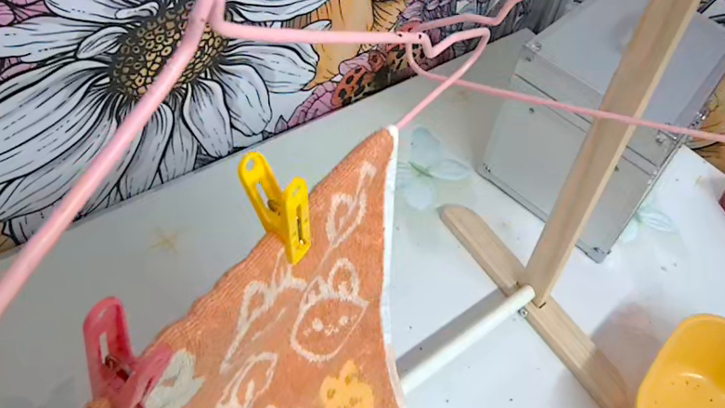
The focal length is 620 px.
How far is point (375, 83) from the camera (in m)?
0.753
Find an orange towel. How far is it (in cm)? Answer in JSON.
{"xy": [256, 326], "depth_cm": 27.2}
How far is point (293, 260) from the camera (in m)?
0.272
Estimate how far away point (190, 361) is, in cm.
24.1
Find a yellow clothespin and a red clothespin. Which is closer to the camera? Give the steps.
Yellow clothespin: at (278, 205), depth ≈ 25.0 cm
Red clothespin: at (121, 362), depth ≈ 20.3 cm
Compare the depths: 20.3 < 25.0
Closer: red clothespin
